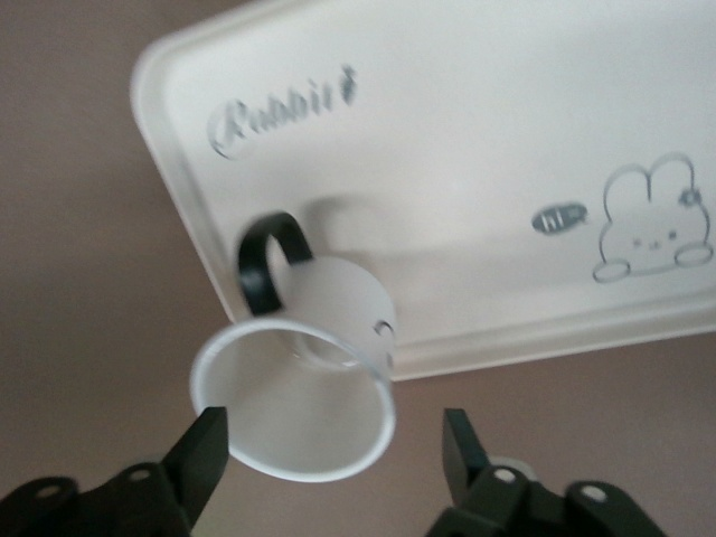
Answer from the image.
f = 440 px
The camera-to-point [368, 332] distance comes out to 19.8 cm.
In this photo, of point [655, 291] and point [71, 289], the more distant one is point [71, 289].
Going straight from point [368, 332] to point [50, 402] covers 30.3 cm.
